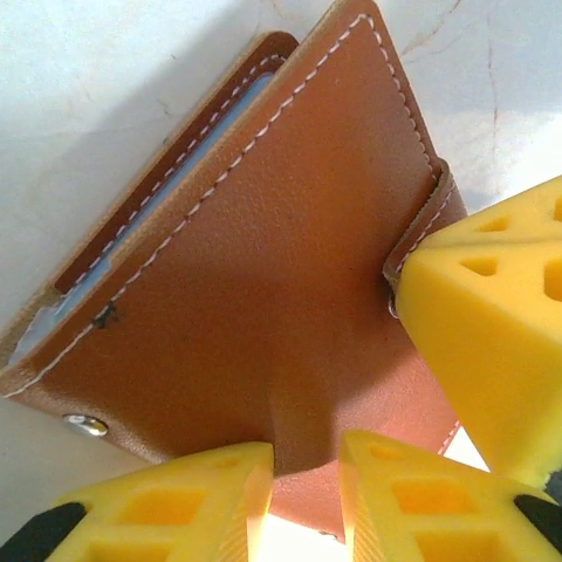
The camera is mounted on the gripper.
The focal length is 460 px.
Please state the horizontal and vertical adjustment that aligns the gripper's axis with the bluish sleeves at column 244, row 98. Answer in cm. You'd move 0.9 centimeters left and 6.6 centimeters up.
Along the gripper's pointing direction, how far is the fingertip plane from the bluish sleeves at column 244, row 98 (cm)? 1.1 centimeters from the fingertips.
